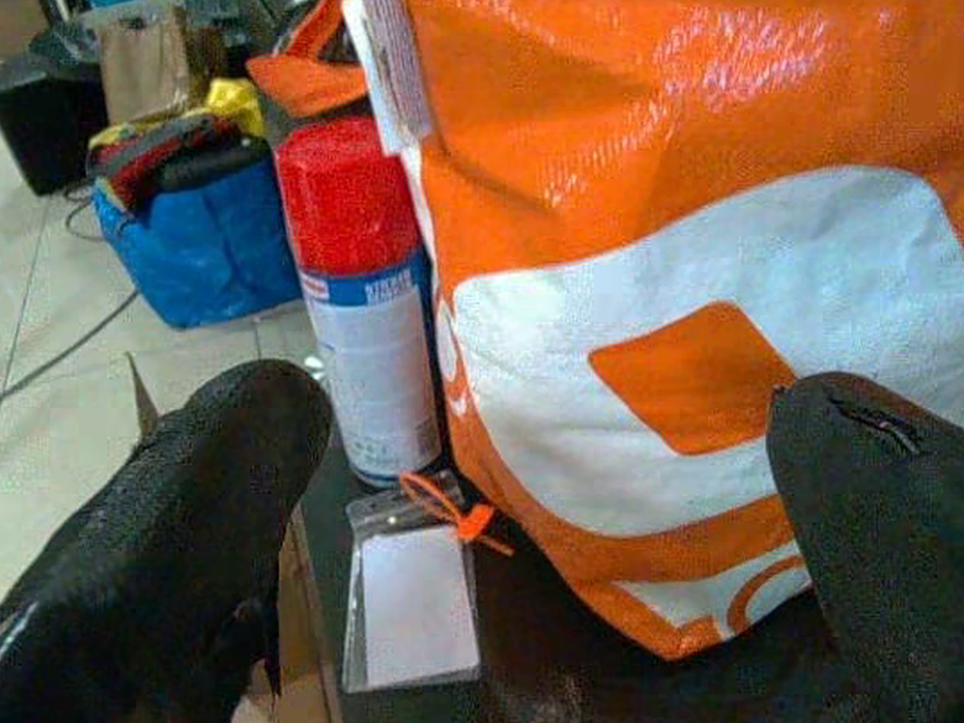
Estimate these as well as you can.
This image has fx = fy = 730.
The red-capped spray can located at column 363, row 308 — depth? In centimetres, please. Looks like 33.8 cm.
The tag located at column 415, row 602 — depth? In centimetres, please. Looks like 36.7 cm.
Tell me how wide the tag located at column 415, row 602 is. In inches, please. Somewhere near 2.5 in.
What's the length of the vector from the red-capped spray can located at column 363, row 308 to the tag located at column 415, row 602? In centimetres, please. Somewhere around 15.1 cm.
